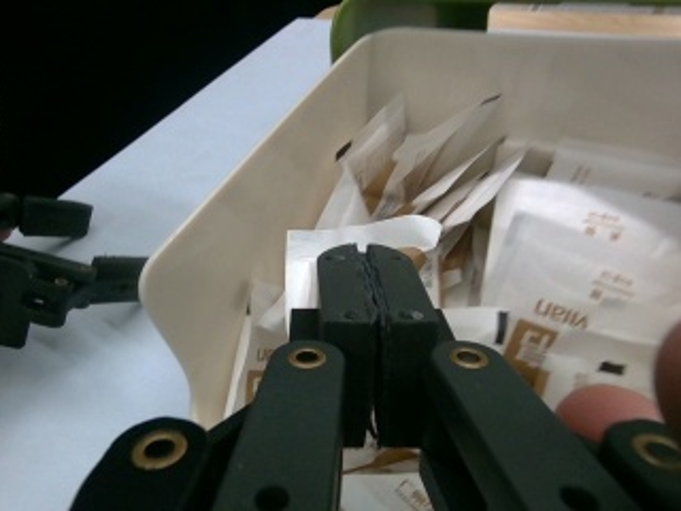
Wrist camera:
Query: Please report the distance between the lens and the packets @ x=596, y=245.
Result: 13.7 centimeters.
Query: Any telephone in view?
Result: No.
